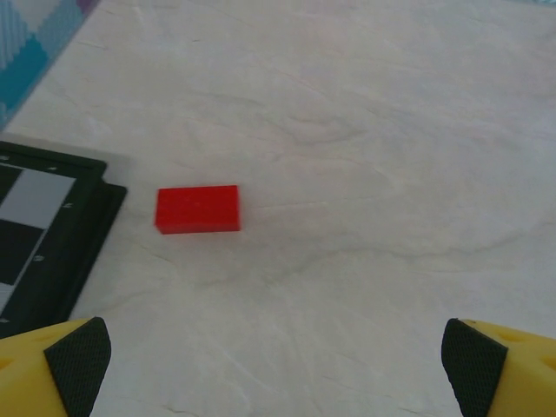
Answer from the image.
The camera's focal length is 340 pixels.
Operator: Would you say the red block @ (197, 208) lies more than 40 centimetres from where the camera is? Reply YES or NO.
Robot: NO
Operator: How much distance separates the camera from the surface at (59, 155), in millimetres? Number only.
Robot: 257
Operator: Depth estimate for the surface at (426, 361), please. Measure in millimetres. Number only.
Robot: 231
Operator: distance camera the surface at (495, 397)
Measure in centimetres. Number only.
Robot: 7.2
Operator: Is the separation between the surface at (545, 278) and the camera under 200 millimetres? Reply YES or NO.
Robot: NO
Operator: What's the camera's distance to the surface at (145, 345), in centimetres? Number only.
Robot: 23.5
